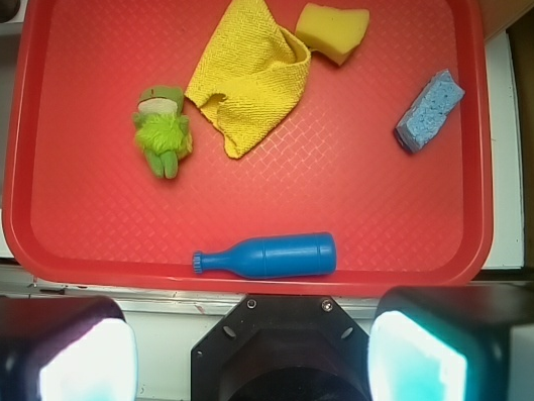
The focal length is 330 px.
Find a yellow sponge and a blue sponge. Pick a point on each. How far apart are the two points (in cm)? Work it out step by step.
Yellow sponge: at (333, 31), depth ≈ 27.1 cm
Blue sponge: at (428, 110), depth ≈ 26.4 cm
Gap across the image ≈ 10.1 cm
Depth gap = 27.1 - 26.4 = 0.7 cm
Distance = √(gap across the image² + depth gap²) = √(10.1² + 0.7²) = 10.1 cm
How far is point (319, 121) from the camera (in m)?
0.283
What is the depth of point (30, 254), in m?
0.269
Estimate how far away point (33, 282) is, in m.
0.285
